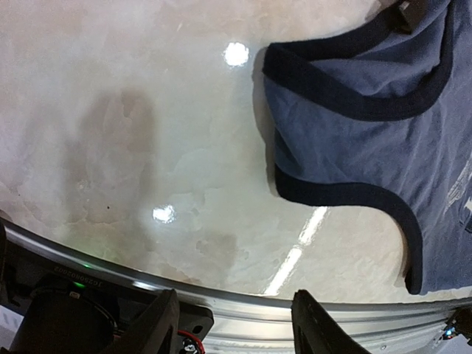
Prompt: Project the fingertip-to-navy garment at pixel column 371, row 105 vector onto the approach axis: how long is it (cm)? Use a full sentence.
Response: Moving straight along its axis, the tool tip reaches the level of the navy garment at pixel column 371, row 105 after 7.7 centimetres.

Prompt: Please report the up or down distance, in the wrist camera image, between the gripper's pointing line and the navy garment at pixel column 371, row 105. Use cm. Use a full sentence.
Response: For the arm to point straight at the navy garment at pixel column 371, row 105, its up/down shift in the gripper's own frame is 6.8 centimetres up.

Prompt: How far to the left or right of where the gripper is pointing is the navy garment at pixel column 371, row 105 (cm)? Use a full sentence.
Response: To line the gripper up with the navy garment at pixel column 371, row 105, it needs to move 8.3 centimetres to the right.

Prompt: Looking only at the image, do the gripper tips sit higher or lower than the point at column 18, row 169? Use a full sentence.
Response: In the image, the gripper tips appear lower than the point at column 18, row 169.

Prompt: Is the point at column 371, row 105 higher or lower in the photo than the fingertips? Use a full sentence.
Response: The point at column 371, row 105 is higher in the photo.

